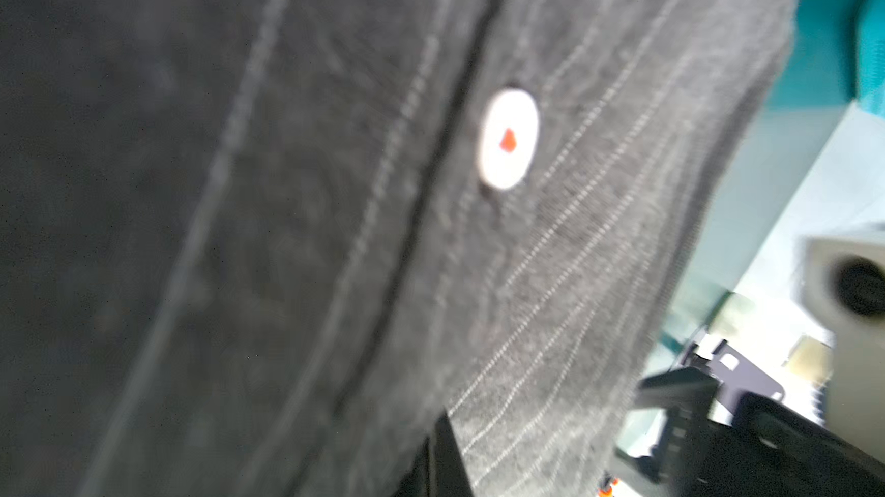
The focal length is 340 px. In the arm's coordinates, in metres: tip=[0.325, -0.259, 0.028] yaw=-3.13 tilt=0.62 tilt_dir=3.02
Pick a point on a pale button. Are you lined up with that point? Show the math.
Pale button: at (508, 140)
Spot straight below the gripper: (424, 435)
Offset right in the picture ~ 0.020 m
Offset up in the picture ~ 0.074 m
Picture right, in the arm's axes = (cos(yaw), sin(yaw)) = (cos(-3.13), sin(-3.13)) = (-1.000, -0.012)
Picture up, in the arm's axes = (-sin(yaw), cos(yaw)) = (0.012, -1.000)
Move = offset right * picture right + offset up * picture up = 0.020 * (-1.000, -0.012) + 0.074 * (0.012, -1.000) = (-0.019, -0.074) m
New position = tip + move = (0.325, -0.259) + (-0.019, -0.074) = (0.306, -0.333) m
Length of the move = sqrt((-0.019)**2 + (-0.074)**2) = 0.076 m
Lined up (within 0.02 m)? 0.076 >= 0.02, so no
